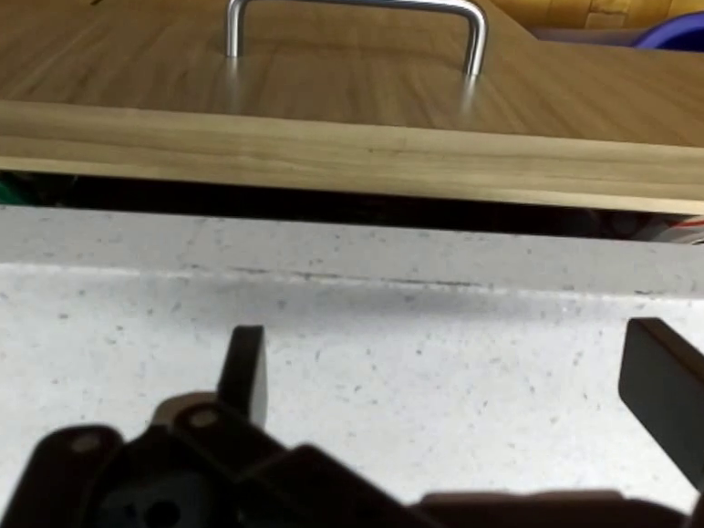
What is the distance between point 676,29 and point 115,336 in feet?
1.66

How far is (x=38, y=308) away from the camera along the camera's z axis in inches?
7.65

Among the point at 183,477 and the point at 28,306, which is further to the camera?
the point at 28,306

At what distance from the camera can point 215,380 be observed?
8.35 inches

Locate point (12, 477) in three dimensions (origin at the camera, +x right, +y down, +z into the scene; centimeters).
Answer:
(-12.1, 7.6, 23.1)

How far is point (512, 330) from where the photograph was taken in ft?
0.69

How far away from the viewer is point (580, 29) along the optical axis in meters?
1.01

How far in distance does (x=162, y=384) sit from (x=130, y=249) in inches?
1.81

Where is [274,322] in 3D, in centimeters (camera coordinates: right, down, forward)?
(-2.4, 1.8, 20.2)

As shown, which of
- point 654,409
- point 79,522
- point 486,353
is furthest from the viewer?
point 486,353

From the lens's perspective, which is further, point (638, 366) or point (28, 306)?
point (28, 306)

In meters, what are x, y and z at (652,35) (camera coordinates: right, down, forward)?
(0.234, -0.178, 0.534)

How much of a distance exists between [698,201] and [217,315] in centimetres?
17.8

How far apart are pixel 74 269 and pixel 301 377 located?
3.04 inches

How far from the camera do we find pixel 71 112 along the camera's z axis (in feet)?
0.72

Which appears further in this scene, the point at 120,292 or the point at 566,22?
the point at 566,22

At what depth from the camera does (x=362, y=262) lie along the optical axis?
206mm

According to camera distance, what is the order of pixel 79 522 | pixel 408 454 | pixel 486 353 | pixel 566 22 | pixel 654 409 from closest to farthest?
pixel 79 522 < pixel 654 409 < pixel 486 353 < pixel 408 454 < pixel 566 22

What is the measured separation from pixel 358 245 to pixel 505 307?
0.05m

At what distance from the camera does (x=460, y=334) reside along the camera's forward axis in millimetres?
209

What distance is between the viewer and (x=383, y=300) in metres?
0.20

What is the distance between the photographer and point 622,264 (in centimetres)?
22.1

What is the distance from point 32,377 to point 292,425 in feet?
0.28
